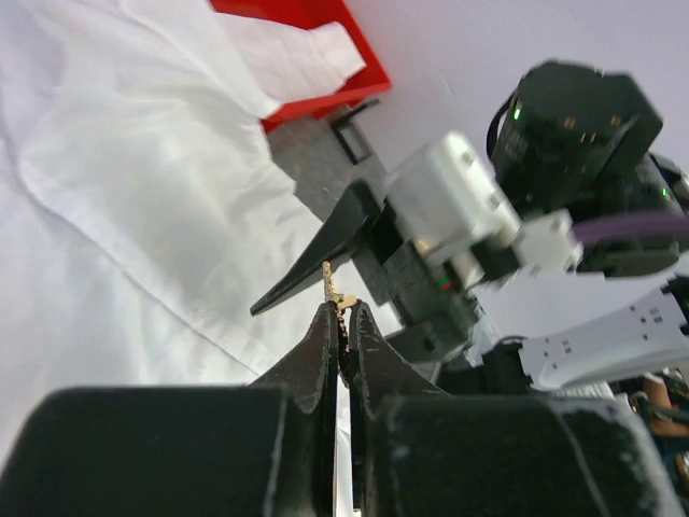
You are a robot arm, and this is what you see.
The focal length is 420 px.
**Question:** Estimate the camera's range to the spot at (565, 111). Give it in m.
**Answer:** 0.192 metres

**Question:** Which is nearer to us in this shot, the spot at (530, 501) or the spot at (390, 124)?
**Answer:** The spot at (530, 501)

**Question:** Depth reading at the spot at (393, 279), in m?
**Answer:** 0.243 metres

